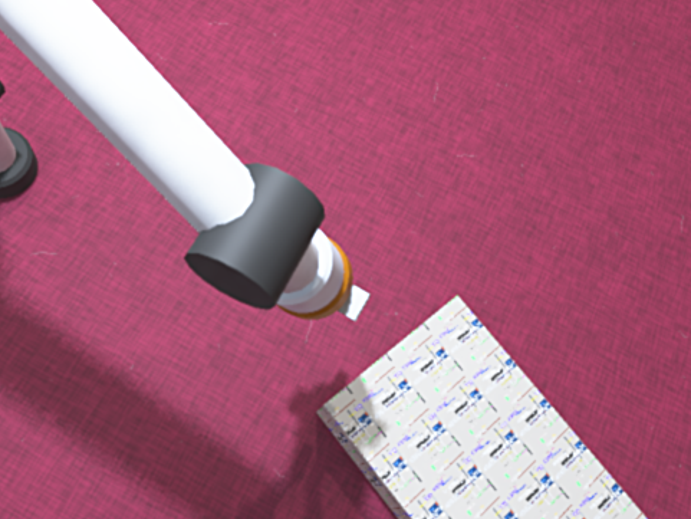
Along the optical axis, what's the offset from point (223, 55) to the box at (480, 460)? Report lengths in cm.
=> Approx. -17.1 cm
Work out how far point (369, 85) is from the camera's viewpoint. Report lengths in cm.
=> Approx. 88.2 cm
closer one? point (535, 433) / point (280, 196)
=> Point (280, 196)
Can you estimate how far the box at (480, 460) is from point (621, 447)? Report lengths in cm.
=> Approx. 19.9 cm
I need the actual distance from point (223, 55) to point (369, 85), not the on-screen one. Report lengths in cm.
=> Approx. 19.2 cm
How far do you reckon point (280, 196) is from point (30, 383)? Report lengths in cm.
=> Approx. 46.0 cm
